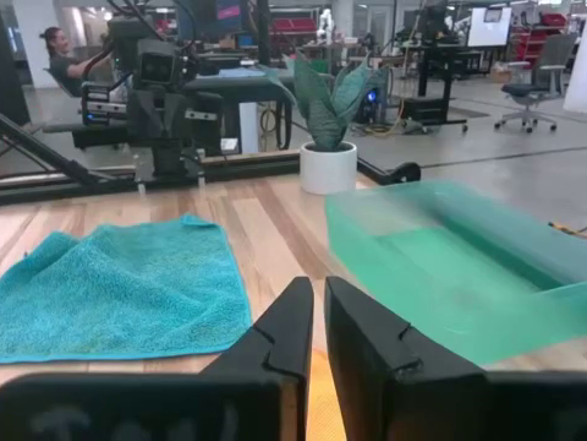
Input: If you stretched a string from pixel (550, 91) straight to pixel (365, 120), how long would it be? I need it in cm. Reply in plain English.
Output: The distance from pixel (550, 91) to pixel (365, 120) is 159.8 centimeters.
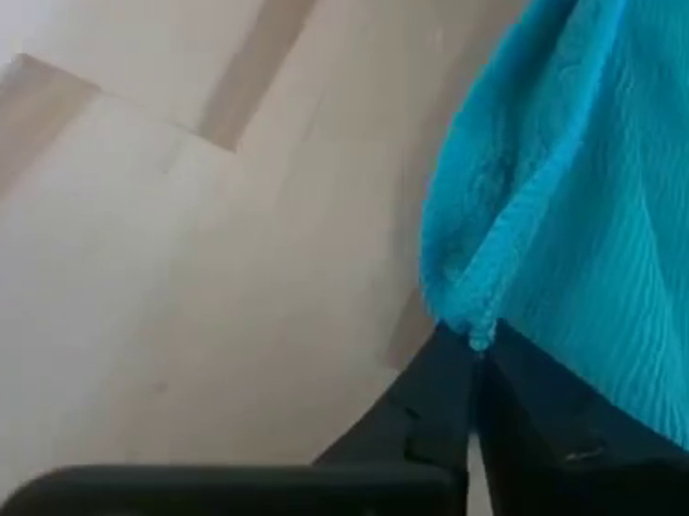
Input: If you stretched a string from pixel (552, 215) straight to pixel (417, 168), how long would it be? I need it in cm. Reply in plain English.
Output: The distance from pixel (552, 215) to pixel (417, 168) is 3.0 centimeters.
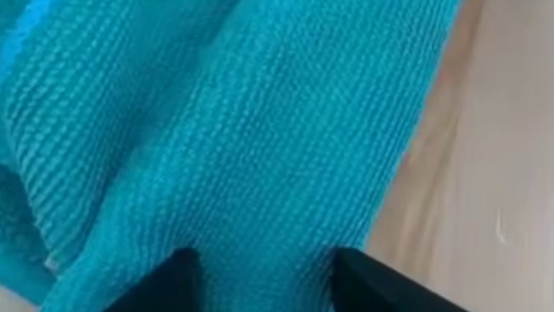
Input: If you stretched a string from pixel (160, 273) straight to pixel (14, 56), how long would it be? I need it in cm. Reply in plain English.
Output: The distance from pixel (160, 273) to pixel (14, 56) is 4.8 centimeters.
